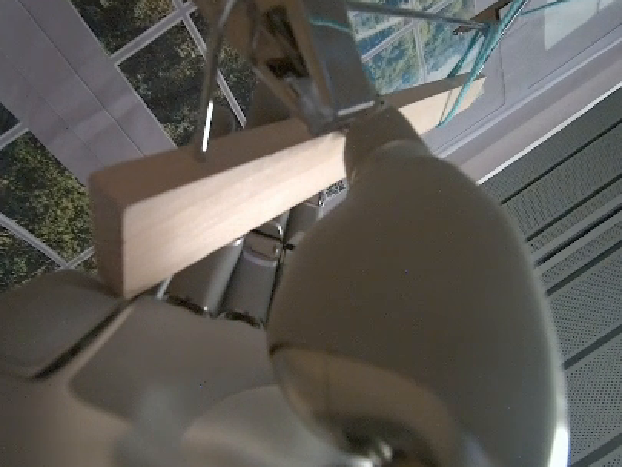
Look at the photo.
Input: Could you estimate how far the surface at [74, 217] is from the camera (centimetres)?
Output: Roughly 54.4 centimetres.
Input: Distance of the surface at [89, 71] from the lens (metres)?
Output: Roughly 0.451 metres.
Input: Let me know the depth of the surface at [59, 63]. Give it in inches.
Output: Roughly 17.1 inches.
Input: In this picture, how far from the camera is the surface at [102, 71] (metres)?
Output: Roughly 0.456 metres.
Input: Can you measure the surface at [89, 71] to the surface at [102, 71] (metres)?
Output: Roughly 0.016 metres.
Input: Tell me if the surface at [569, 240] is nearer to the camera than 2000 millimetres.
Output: Yes.
